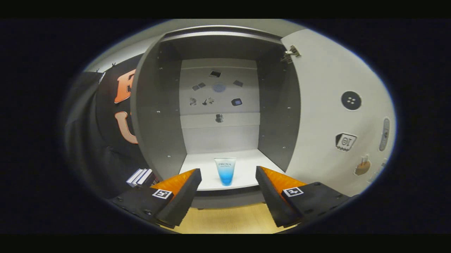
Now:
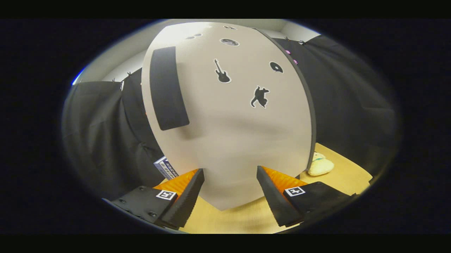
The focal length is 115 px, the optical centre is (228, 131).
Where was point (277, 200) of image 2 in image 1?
on the gripper
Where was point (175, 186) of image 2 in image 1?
on the gripper
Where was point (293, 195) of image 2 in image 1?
on the gripper
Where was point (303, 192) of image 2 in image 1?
on the gripper
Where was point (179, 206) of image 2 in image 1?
on the gripper
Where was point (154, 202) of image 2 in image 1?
on the gripper
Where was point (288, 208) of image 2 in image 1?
on the gripper
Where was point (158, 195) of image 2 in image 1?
on the gripper
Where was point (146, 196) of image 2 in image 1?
on the gripper
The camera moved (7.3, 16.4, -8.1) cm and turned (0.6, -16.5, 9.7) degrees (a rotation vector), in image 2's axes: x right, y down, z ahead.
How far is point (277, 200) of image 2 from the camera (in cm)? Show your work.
Same point in image 1: it moves with the camera, so can't triangulate
Depth ~ 7.5 cm
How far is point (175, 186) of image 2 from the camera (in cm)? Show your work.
Same point in image 1: it moves with the camera, so can't triangulate
Depth ~ 9.6 cm
